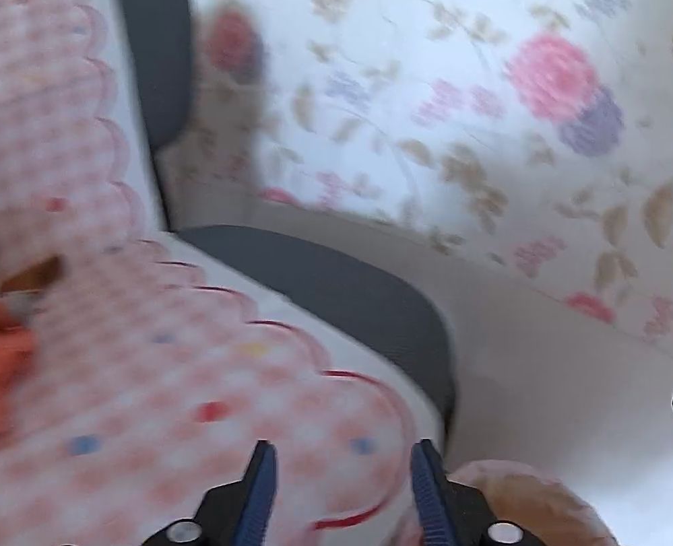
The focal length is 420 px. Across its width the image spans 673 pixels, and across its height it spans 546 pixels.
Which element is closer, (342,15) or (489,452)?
(342,15)

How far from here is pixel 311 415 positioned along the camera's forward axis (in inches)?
8.32

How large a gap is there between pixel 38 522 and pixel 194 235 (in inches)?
12.83

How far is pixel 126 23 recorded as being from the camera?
0.350 m

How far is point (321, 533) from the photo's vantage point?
15.9 cm

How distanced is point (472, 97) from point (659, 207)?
263 millimetres

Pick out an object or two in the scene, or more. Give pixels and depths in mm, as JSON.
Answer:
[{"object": "table", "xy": [176, 403], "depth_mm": 210}, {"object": "thin brown strip", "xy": [34, 275], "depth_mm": 310}]

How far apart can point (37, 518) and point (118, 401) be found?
0.285 feet

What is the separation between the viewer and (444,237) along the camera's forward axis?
555 mm

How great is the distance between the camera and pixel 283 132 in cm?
62.7

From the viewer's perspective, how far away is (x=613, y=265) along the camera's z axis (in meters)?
0.438

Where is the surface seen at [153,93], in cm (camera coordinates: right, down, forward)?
(-19.6, -20.4, 39.4)

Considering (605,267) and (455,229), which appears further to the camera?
(455,229)

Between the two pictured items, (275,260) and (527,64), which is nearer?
(275,260)

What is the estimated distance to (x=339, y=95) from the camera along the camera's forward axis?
55.7cm

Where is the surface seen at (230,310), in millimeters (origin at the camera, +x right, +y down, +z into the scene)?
(-77, 26, 295)

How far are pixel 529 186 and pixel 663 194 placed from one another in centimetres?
17.5

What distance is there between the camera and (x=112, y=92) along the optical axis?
1.180ft
